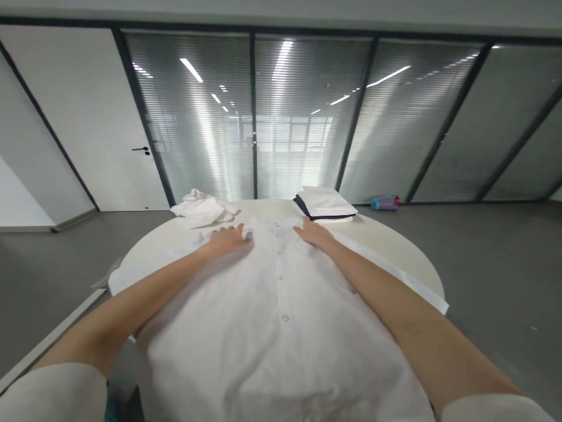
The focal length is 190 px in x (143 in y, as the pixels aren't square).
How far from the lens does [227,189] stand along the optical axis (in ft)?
18.095

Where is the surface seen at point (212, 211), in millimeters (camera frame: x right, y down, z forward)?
(-238, 4, 618)

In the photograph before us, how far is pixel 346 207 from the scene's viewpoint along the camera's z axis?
2.173 feet

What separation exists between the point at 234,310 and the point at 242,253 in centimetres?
17.1

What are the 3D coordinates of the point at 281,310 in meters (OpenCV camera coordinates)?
(0.000, 0.228, 0.322)

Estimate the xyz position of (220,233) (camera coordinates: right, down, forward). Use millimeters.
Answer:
(-149, 73, 441)

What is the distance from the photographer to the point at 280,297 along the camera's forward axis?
1.137 ft

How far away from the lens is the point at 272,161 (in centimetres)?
564.7

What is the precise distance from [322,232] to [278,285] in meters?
0.201

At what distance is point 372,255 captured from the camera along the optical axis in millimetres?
473

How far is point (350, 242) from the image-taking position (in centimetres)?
53.4

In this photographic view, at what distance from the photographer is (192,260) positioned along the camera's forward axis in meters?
0.347

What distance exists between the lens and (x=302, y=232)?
0.520m

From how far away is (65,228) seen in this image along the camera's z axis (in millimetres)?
2069
